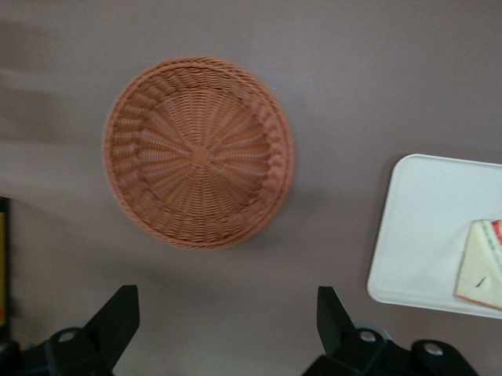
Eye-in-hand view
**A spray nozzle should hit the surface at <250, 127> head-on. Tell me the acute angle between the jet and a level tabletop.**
~89 deg

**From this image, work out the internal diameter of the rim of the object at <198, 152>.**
~274 mm

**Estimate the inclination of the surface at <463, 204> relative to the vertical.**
~90 deg

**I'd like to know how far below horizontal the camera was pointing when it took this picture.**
~78 deg

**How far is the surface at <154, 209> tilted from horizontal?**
~51 deg

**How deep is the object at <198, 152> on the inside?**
~45 mm

